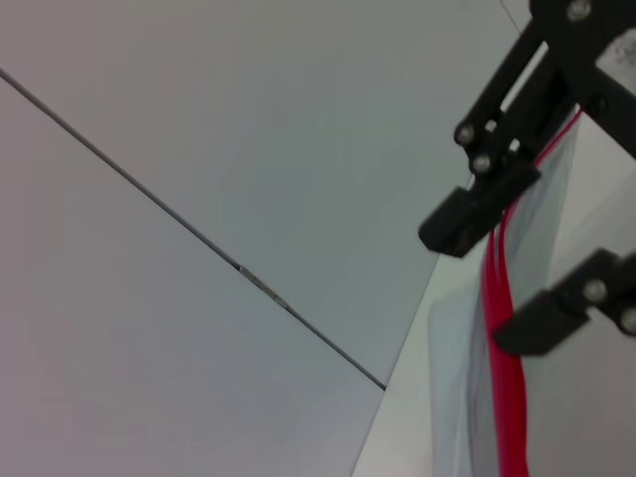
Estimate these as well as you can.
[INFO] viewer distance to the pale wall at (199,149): 39.2 centimetres
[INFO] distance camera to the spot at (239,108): 41.4 centimetres
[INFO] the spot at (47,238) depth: 32.9 centimetres
